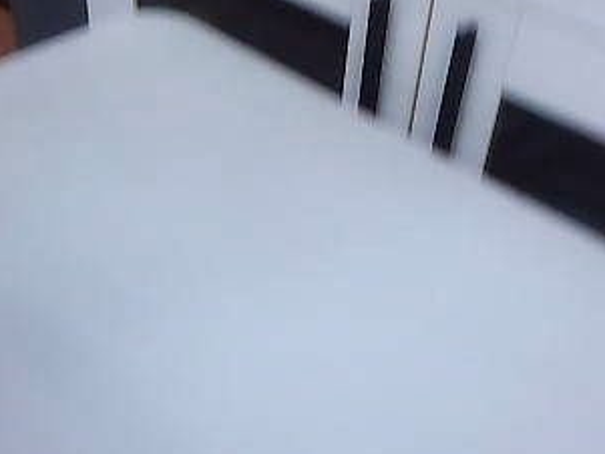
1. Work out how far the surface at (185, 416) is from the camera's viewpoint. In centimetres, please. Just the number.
48
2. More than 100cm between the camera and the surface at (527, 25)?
No
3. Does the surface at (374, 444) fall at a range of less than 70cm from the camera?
Yes
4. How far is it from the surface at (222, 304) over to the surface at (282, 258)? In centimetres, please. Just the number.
6
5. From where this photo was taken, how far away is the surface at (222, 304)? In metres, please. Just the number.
0.55
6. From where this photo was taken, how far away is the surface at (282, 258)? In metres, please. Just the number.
0.58
